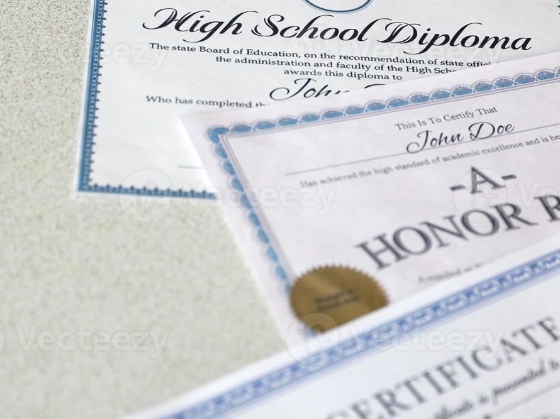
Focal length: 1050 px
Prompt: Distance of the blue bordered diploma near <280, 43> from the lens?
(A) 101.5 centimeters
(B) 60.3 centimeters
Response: (B) 60.3 centimeters

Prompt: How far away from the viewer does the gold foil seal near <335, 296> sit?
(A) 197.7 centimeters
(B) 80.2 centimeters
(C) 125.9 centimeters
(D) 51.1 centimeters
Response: (D) 51.1 centimeters

